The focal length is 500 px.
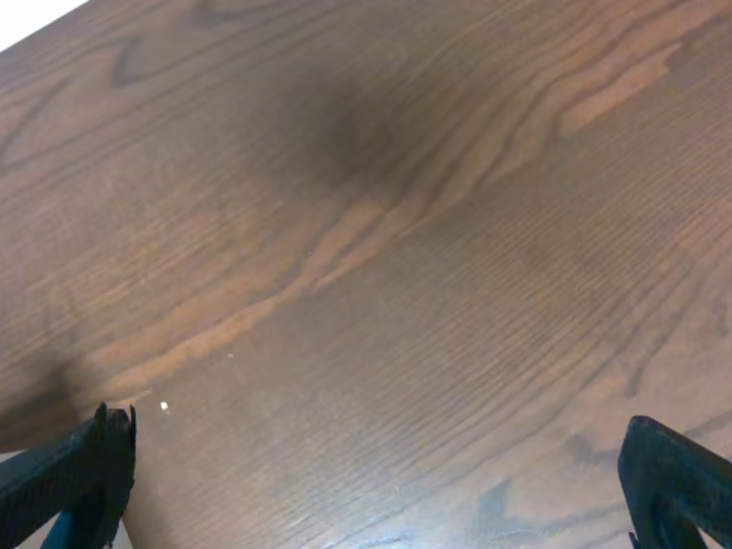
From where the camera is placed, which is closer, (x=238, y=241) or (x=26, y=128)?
(x=238, y=241)

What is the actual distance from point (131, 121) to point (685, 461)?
0.456 m

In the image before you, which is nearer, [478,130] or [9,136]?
[478,130]

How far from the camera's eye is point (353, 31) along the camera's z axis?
0.417 m

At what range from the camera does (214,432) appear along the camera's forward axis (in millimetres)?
357

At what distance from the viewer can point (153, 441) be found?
0.360m

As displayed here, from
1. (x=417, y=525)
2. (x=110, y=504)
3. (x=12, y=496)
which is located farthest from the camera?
(x=417, y=525)

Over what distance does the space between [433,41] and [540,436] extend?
1.041 ft

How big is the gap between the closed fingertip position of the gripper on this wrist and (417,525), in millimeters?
270

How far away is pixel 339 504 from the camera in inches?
13.25

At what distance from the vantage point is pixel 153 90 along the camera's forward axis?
1.402 ft

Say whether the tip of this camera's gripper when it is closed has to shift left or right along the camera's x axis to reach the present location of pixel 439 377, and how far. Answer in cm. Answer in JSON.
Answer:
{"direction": "right", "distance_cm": 5.0}

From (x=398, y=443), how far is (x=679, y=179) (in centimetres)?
28.0

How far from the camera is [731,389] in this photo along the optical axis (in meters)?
0.323

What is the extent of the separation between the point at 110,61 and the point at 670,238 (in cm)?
48.3

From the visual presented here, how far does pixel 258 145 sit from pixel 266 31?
0.109 metres

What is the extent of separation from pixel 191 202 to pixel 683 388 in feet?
1.265

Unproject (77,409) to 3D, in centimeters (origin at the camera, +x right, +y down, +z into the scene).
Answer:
(-21.6, 10.1, 37.2)

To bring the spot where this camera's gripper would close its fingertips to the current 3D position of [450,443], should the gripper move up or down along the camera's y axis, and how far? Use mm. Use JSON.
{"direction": "down", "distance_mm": 81}

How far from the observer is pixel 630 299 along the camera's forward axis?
34.3 centimetres

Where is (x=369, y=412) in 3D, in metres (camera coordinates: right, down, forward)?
(0.003, 0.097, 0.347)

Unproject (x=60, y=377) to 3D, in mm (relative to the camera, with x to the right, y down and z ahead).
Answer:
(-233, 79, 379)

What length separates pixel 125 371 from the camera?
1.228ft

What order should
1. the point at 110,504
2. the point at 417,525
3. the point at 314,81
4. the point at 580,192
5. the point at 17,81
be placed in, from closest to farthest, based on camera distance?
the point at 110,504 → the point at 417,525 → the point at 580,192 → the point at 314,81 → the point at 17,81

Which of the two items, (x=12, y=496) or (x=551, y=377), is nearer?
(x=12, y=496)

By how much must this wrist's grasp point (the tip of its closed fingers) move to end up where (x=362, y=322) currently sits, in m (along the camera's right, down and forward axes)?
(-0.004, 0.001, 0.267)

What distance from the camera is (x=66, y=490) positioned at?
0.253 feet
